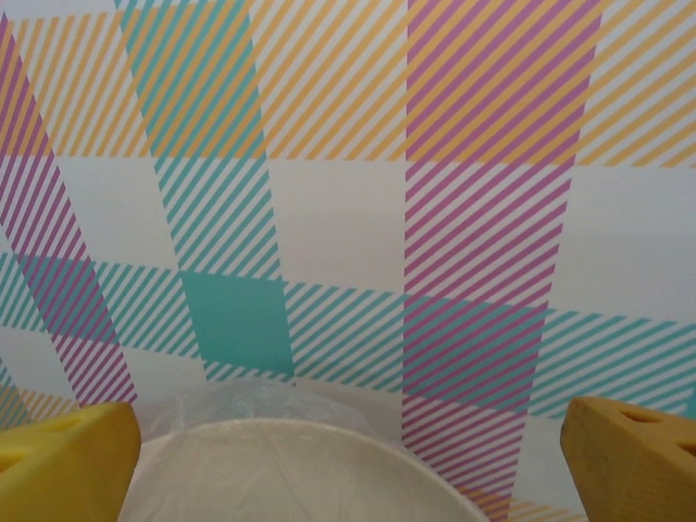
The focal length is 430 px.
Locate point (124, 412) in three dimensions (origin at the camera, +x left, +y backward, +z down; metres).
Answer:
(0.046, -0.088, 0.031)

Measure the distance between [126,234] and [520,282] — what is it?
0.29m

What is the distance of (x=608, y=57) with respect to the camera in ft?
0.65

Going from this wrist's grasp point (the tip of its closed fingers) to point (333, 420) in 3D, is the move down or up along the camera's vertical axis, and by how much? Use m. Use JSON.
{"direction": "down", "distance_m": 0.053}

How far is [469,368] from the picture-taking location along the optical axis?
0.29 meters

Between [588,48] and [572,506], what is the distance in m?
0.31

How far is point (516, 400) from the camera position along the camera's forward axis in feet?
0.96

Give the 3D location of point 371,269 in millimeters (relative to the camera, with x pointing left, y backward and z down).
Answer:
(-19, -282, 4)

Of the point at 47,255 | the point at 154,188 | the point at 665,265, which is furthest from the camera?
the point at 47,255

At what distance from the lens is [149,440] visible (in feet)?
0.75

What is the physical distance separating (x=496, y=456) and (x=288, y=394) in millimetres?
178

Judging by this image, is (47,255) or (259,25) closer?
(259,25)

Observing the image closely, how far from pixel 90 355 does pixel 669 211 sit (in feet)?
1.54

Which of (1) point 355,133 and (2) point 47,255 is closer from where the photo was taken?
(1) point 355,133

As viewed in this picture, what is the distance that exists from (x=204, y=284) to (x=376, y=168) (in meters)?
0.17

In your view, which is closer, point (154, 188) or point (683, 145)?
point (683, 145)

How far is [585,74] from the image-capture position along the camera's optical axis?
0.666 ft

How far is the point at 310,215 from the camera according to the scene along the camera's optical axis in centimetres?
27.7

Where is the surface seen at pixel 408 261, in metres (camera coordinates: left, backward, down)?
(-0.041, -0.272, -0.001)

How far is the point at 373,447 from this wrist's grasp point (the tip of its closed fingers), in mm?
147

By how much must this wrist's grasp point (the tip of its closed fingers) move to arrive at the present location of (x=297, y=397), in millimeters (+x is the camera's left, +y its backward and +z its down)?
(28, -152, 42)

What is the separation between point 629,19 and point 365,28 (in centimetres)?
12.1

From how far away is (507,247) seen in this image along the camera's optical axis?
25.0 cm

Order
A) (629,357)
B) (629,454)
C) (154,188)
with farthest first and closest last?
(154,188) > (629,357) > (629,454)

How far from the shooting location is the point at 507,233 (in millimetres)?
246

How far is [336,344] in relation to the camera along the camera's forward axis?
31.7 cm

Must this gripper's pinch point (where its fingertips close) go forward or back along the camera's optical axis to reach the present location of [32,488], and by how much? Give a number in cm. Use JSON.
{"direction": "back", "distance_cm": 2.9}
